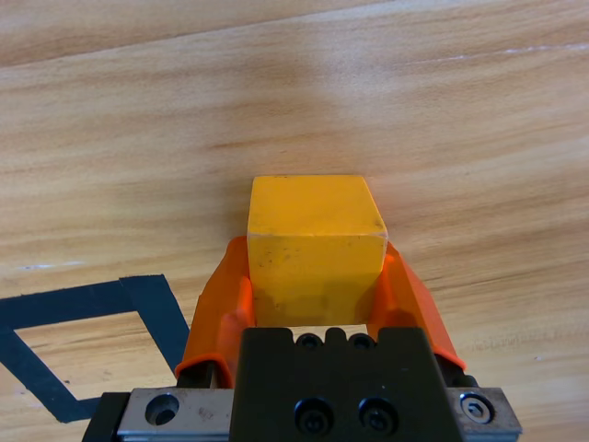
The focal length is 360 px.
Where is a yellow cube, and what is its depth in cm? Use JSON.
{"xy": [316, 226], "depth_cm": 10.9}
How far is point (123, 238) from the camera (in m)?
0.144
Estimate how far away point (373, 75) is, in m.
0.114
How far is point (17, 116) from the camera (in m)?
0.115
